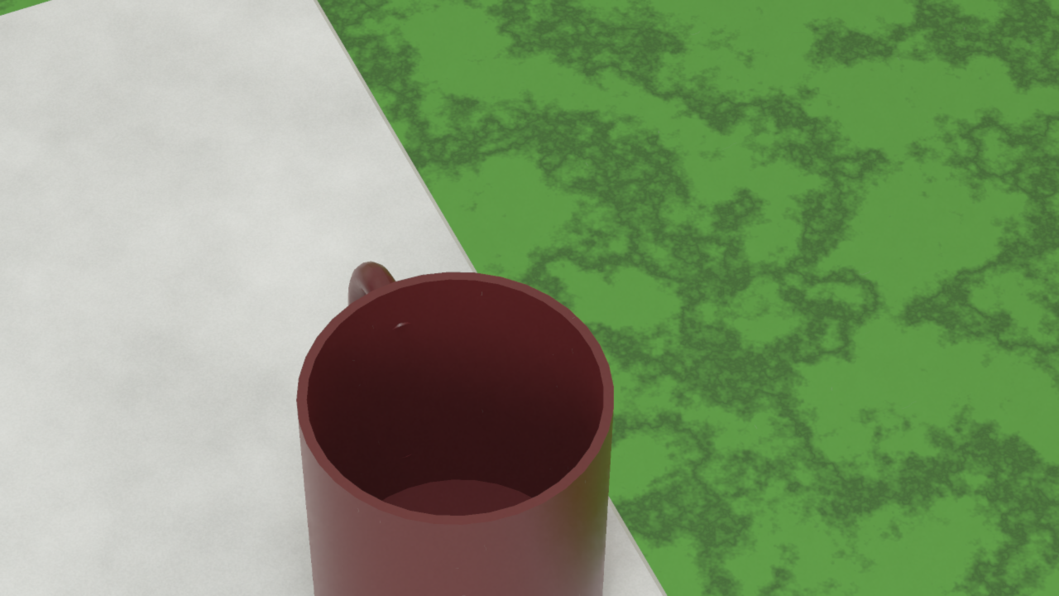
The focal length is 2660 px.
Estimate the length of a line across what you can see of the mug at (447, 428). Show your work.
Physical size ~ 8.9 cm
Opposite edges: (299, 428), (611, 428)
Size in the image = 611 - 299 = 312 px
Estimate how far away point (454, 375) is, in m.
0.831
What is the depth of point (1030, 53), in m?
2.010
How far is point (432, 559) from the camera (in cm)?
75.3
